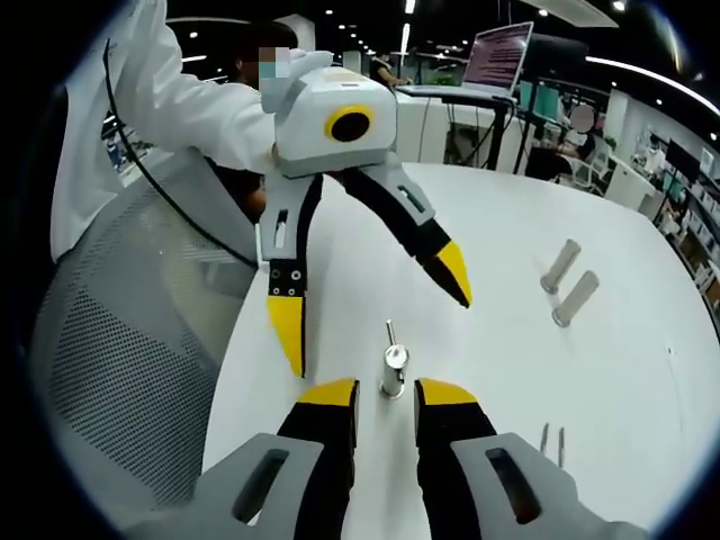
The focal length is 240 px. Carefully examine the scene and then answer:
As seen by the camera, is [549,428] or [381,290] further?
[381,290]

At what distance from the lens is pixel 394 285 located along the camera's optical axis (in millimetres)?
232

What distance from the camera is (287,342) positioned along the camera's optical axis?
124 mm

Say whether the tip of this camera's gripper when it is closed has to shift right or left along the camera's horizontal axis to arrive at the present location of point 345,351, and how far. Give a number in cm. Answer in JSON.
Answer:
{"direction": "left", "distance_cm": 2.7}

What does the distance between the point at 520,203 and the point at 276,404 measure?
45.4 cm

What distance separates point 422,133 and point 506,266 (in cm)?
183.0

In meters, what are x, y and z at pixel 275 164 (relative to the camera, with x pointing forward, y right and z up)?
(0.142, -0.069, 0.076)

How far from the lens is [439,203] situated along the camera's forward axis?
34.3 centimetres

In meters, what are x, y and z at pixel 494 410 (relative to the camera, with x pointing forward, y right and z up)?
(0.144, 0.090, -0.102)

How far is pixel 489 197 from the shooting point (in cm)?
36.2

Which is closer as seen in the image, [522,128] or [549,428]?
[549,428]

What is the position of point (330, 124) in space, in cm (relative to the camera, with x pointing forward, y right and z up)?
(10.6, -2.3, 7.9)

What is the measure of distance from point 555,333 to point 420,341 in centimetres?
14.2

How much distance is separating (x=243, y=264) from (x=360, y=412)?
20.4 centimetres

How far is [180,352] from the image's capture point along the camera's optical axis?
0.165 m

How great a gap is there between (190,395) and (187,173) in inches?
8.88

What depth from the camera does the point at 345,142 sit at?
0.402ft

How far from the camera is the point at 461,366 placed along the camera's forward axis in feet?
0.564

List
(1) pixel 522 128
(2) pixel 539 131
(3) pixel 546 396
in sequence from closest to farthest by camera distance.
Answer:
(3) pixel 546 396
(1) pixel 522 128
(2) pixel 539 131

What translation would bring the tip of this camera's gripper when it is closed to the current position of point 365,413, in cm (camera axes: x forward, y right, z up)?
(2.4, -1.1, -3.6)

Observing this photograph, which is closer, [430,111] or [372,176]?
[372,176]

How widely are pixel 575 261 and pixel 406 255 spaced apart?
9.96 inches

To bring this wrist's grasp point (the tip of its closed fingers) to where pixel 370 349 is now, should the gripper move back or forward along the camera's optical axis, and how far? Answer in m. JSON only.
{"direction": "forward", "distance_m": 0.061}

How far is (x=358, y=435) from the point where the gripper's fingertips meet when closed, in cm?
5.2

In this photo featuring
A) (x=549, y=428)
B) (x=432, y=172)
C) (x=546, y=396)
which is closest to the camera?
(x=549, y=428)

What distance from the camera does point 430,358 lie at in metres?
0.179

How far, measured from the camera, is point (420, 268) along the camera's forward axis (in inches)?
9.76
